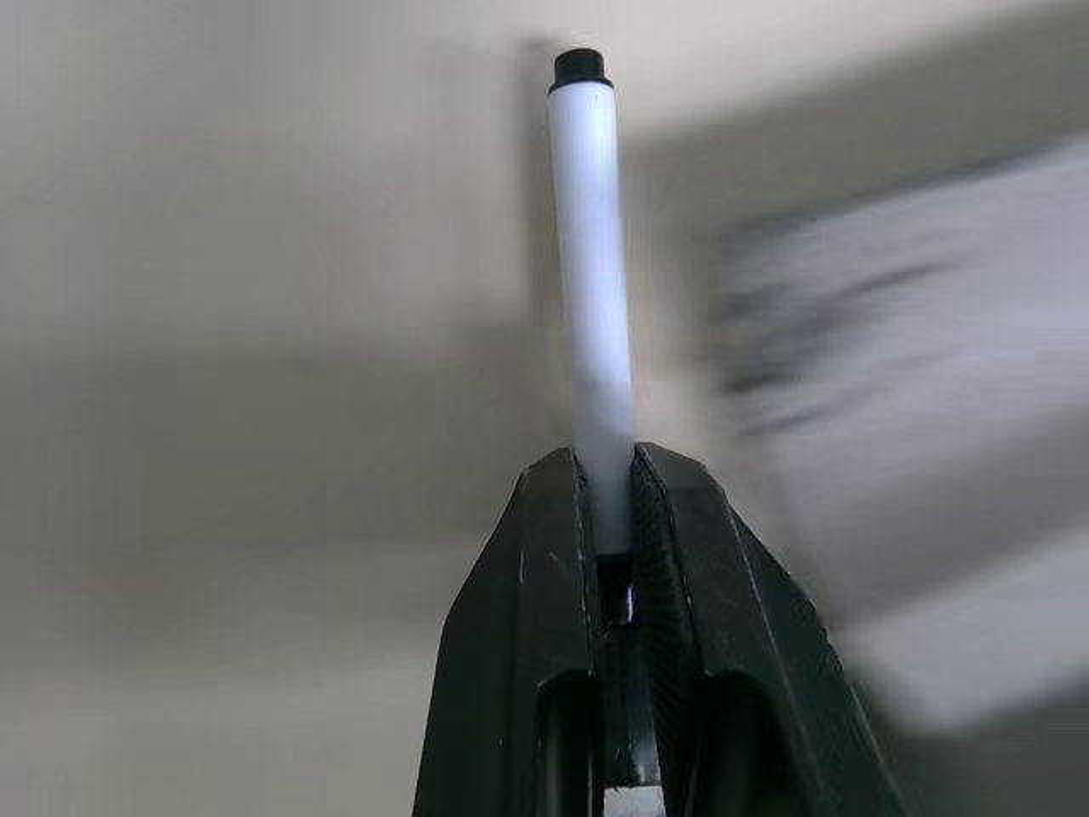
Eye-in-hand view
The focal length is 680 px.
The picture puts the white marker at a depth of 0.087 meters.
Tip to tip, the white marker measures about 0.067 meters.
